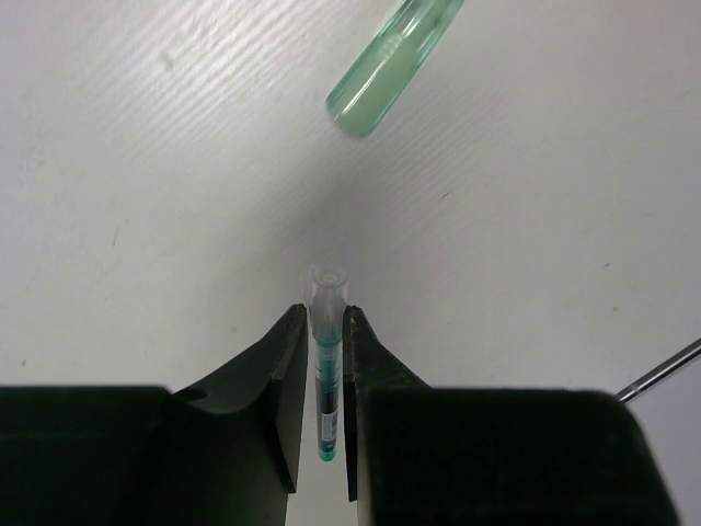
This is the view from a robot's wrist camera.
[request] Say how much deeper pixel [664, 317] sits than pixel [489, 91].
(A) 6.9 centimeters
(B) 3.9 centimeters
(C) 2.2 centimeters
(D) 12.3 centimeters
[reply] (A)
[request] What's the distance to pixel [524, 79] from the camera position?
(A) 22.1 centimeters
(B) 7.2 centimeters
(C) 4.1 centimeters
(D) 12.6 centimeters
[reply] (A)
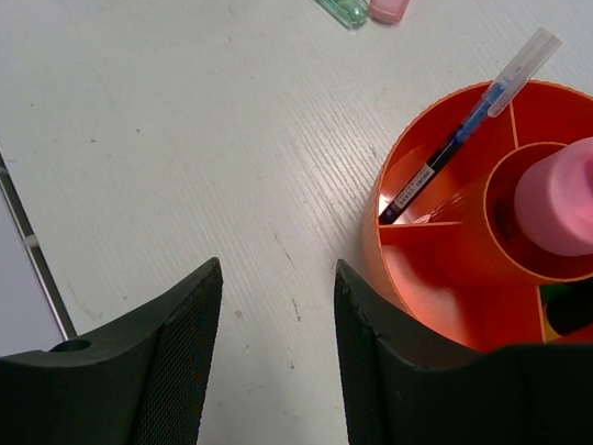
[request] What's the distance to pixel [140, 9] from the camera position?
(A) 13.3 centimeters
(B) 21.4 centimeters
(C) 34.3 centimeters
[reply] (C)
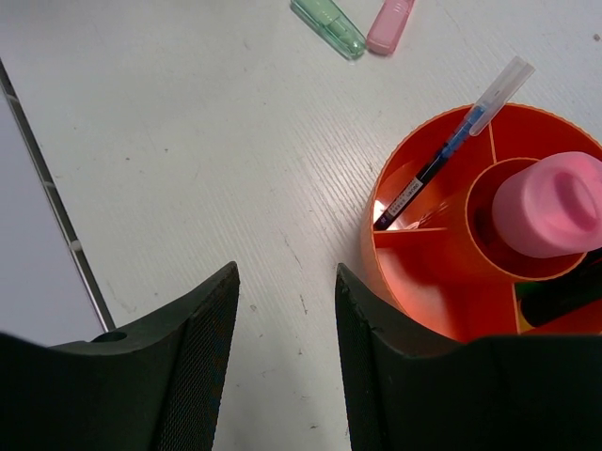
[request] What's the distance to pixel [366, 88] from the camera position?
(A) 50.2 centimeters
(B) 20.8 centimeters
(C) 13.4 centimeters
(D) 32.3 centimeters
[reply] (D)
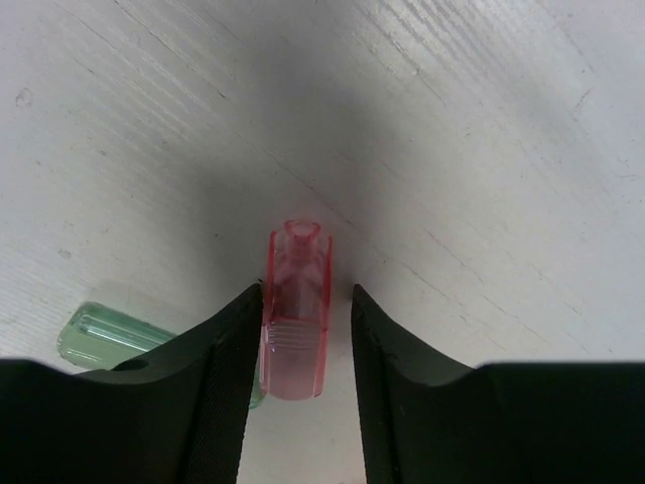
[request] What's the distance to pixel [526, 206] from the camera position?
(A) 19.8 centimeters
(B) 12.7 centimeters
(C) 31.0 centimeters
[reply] (B)
